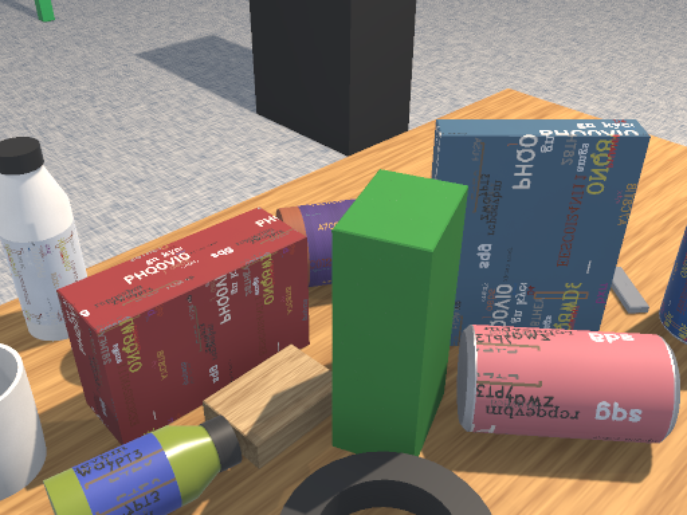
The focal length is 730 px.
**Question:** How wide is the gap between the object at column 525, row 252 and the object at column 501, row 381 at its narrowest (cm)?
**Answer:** 3.4 cm

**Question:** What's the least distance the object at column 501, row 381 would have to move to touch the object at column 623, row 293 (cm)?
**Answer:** 8.8 cm

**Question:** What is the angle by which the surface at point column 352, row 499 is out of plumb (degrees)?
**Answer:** 0°

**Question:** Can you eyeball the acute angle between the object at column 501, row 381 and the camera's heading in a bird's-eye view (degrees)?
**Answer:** 86°

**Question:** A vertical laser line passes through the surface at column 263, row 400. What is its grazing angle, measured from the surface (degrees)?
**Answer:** 90°

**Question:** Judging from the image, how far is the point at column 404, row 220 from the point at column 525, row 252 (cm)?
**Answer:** 14.7 cm

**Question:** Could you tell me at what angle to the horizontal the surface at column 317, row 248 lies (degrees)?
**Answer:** 62°

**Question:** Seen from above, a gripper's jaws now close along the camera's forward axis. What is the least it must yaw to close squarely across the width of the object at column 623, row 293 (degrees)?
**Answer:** 85°

